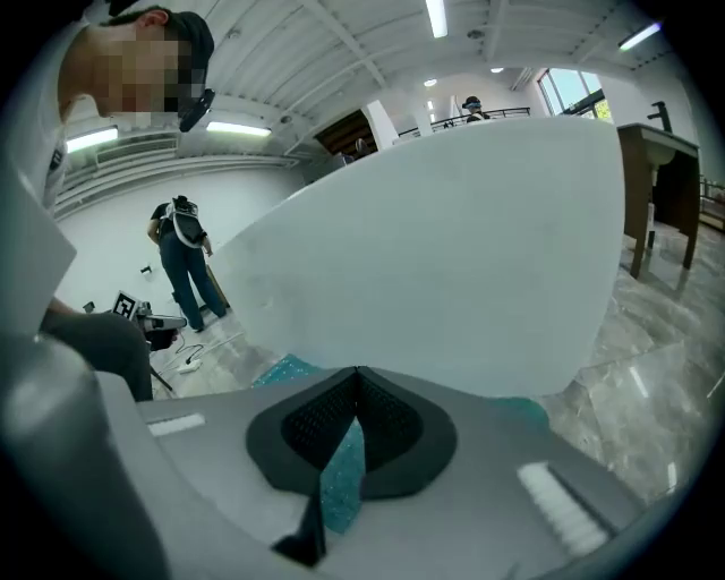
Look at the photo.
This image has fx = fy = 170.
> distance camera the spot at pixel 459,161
19.6 cm
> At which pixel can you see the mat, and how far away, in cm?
283,368, 65.1 cm
